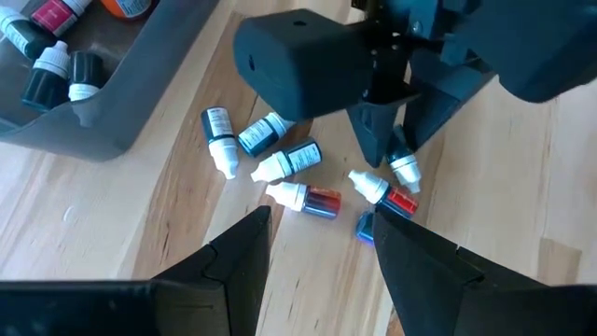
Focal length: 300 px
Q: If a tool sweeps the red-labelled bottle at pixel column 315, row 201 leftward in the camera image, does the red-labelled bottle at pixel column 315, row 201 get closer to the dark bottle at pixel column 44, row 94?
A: Yes.
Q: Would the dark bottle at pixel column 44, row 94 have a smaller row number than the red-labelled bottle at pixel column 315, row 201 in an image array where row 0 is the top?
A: Yes.
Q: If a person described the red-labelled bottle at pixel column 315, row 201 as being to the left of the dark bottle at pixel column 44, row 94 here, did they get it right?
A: No.
